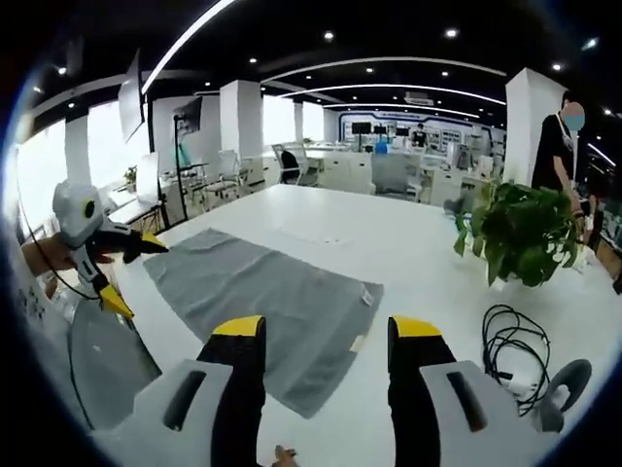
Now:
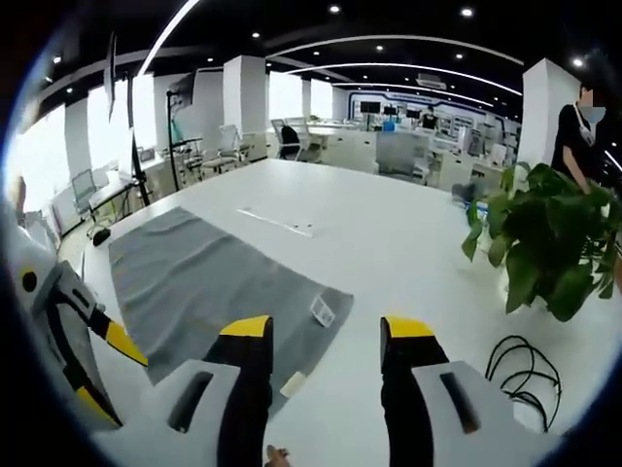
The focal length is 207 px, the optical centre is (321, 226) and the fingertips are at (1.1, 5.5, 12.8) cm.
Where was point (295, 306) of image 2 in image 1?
[344, 296]
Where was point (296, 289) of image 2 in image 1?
[342, 285]
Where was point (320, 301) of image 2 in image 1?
[364, 288]
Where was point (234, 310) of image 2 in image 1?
[300, 304]
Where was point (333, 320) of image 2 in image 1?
[372, 302]
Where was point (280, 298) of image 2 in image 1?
[332, 292]
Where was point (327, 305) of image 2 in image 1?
[367, 291]
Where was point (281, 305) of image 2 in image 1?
[333, 296]
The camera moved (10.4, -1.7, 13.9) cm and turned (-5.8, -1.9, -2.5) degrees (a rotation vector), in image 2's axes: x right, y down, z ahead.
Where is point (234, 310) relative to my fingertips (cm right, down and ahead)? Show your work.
Match in image 1: (300, 304)
Lens distortion: too large to triangulate
Depth by eye ~ 29.4 cm
Right of the camera ~ -14.1 cm
Down from the camera ~ 13.7 cm
From the fingertips = (right, down, depth) - fingertips = (-14.1, 13.7, 29.4) - (1.1, 5.5, 12.8) = (-15.2, 8.2, 16.6) cm
Between the fingers? no
